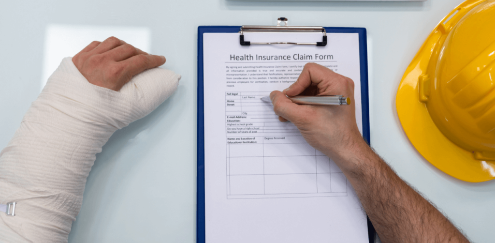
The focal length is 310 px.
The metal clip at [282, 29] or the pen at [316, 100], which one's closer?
The pen
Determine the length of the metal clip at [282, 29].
129 mm
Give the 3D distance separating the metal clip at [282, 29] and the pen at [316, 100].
139 mm
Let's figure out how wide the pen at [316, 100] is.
11 mm
